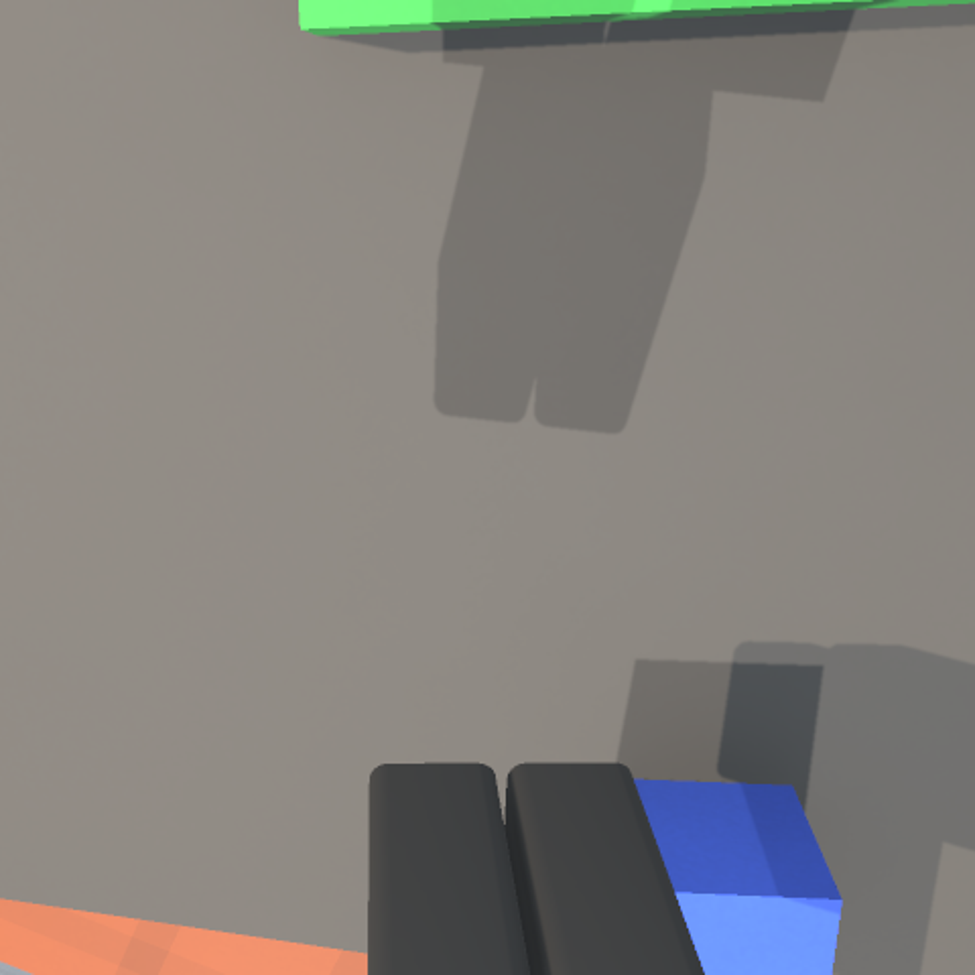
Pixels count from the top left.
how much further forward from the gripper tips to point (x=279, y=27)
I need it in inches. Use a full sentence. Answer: The approach-axis offset between the TCP and point (x=279, y=27) is 1.7 inches.
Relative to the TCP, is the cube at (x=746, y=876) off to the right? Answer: Yes.
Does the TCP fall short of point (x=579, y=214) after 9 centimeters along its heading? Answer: No.
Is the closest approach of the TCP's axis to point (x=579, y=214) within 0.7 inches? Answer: No.
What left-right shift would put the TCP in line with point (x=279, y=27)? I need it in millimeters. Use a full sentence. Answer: The horizontal offset in the image from the tool tip to point (x=279, y=27) is 17 millimeters to the left.
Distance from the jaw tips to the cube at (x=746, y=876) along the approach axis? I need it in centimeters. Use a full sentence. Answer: Measured along the approach axis, the fingertips are short of the cube at (x=746, y=876) by 2.0 centimeters.
